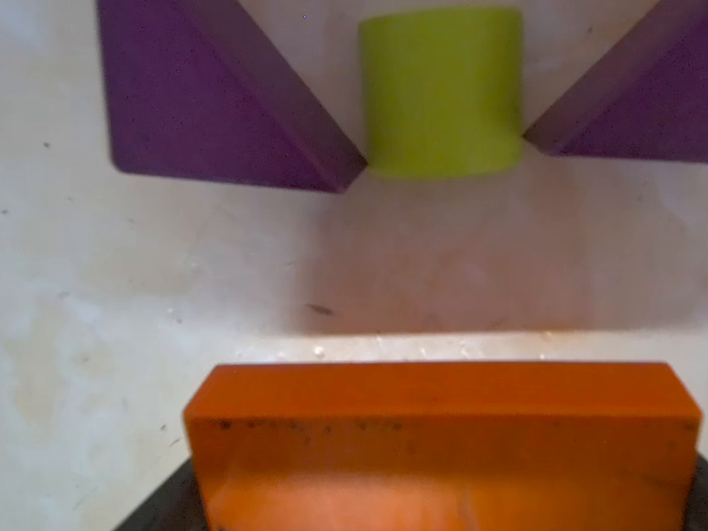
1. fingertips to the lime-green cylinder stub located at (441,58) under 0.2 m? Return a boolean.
True
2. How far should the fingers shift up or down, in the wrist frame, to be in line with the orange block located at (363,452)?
Looks like 0.021 m up.
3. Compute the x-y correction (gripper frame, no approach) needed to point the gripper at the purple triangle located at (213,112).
The alignment correction needed for the purple triangle located at (213,112) in the end effector's frame is 0.037 m left and 0.068 m up.
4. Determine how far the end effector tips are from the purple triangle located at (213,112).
Something like 0.079 m.
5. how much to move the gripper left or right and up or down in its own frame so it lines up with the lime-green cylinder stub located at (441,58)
Move the gripper 0.003 m right and 0.074 m up.
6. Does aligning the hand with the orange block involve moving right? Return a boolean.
False
